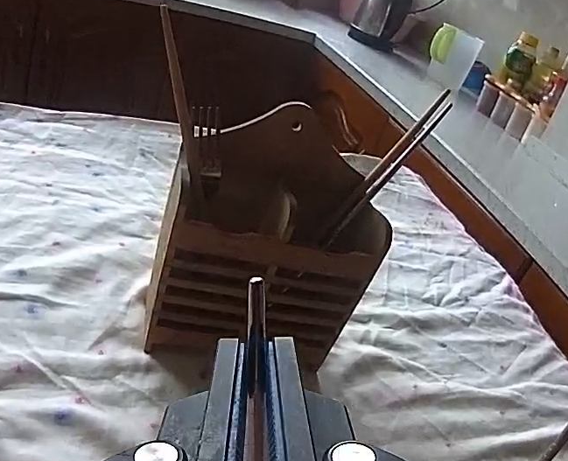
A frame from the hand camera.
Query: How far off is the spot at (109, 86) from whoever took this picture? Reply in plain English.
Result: The camera is separated from the spot at (109, 86) by 130.7 cm.
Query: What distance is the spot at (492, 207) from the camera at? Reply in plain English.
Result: In this image, the depth of the spot at (492, 207) is roughly 78.9 cm.
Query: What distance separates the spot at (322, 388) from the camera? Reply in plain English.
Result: The camera sees the spot at (322, 388) at a depth of 41.3 cm.
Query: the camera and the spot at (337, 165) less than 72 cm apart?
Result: yes
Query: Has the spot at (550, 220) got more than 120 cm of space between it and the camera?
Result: no
